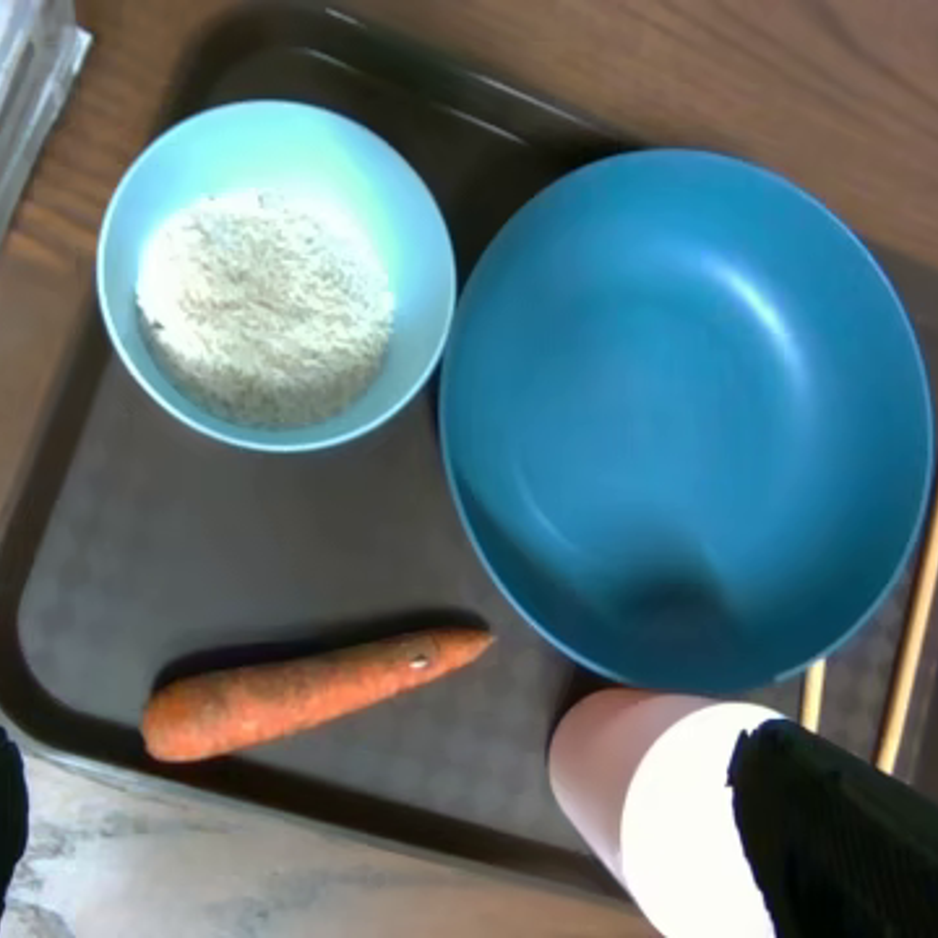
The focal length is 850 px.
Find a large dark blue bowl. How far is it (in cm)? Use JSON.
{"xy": [689, 426], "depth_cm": 35.8}
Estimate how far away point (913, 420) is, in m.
0.330
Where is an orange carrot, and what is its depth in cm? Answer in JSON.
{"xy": [220, 712], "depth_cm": 28.6}
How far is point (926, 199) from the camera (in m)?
0.395
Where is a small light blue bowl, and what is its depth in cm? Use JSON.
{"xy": [259, 144], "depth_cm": 29.9}
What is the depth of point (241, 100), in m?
0.332
